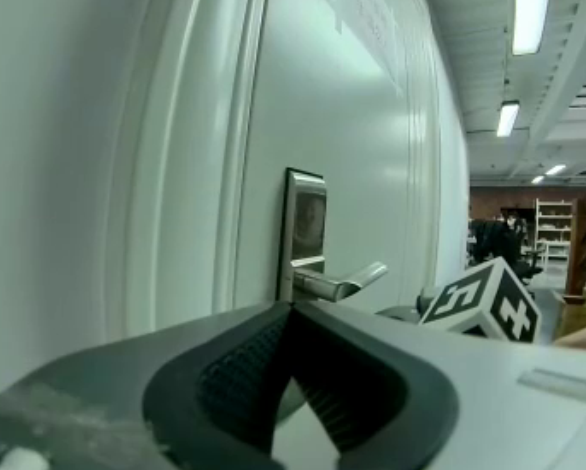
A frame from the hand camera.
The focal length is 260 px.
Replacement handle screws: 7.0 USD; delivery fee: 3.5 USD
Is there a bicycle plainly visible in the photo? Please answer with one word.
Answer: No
Please report the distance between the lens and point 57,144. Roughly is fine. Reply in plain English.
Answer: That's 107 mm.
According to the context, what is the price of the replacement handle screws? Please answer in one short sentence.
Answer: The replacement handle screws cost 7.0 USD.
depth from camera for point 395,347
Roughly is fine. Reply in plain English.
Answer: Maybe 78 mm.
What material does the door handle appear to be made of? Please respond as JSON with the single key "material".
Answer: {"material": "metal"}
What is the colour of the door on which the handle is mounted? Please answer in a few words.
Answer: White or off-white.
